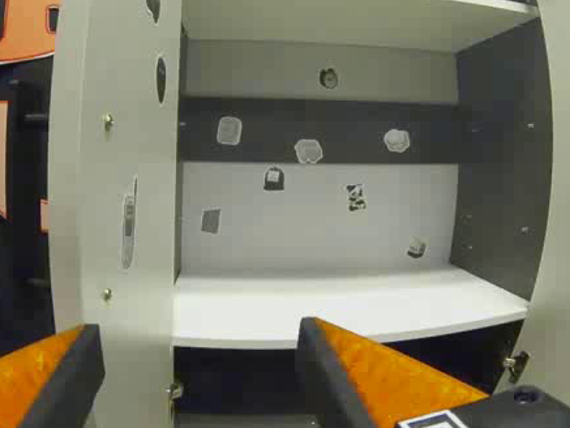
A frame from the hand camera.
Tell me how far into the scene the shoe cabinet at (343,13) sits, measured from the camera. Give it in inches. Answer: 20.1 inches
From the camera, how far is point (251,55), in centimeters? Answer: 63.2 centimeters
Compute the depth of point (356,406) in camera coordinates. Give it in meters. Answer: 0.101 meters
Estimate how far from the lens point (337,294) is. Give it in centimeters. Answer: 61.6 centimeters
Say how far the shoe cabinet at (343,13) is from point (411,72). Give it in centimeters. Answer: 24.0 centimeters
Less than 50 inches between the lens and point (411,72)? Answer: yep
